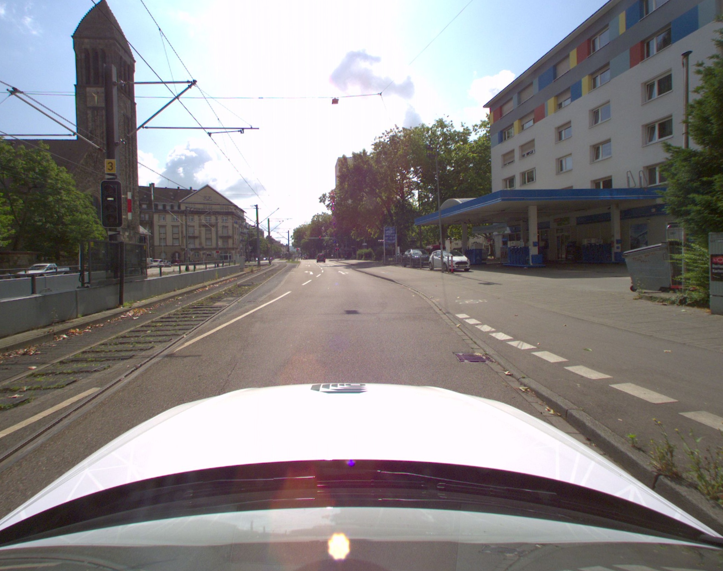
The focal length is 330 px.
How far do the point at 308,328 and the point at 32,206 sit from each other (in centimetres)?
4460

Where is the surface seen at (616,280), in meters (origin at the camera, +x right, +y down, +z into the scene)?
(10.55, -0.28, 14.98)

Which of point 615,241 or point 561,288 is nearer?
point 561,288

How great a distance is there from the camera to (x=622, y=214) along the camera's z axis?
25603 millimetres

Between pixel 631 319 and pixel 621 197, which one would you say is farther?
pixel 621 197

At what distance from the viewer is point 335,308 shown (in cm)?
951

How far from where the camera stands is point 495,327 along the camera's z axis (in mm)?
7226

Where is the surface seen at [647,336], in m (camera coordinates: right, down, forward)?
(4.51, 0.78, 5.84)

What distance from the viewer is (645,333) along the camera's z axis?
6.03 metres

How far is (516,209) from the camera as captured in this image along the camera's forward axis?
26451 millimetres

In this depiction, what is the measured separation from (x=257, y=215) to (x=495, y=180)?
94.6 ft

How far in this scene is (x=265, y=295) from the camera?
1263 cm

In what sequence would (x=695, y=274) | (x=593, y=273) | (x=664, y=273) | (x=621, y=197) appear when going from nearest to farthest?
1. (x=695, y=274)
2. (x=664, y=273)
3. (x=593, y=273)
4. (x=621, y=197)

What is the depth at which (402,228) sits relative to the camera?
183ft

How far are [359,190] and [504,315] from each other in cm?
4349

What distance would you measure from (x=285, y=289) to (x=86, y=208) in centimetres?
4070

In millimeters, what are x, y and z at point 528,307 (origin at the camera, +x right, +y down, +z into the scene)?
(4223, 518, 9067)

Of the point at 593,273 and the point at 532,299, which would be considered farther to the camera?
the point at 593,273

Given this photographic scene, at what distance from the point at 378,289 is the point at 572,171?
2493 cm

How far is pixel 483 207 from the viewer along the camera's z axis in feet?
80.3

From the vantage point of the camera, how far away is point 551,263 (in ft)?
90.6

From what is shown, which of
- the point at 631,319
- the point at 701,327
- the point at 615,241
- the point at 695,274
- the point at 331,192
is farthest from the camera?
the point at 331,192

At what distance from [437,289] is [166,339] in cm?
1059
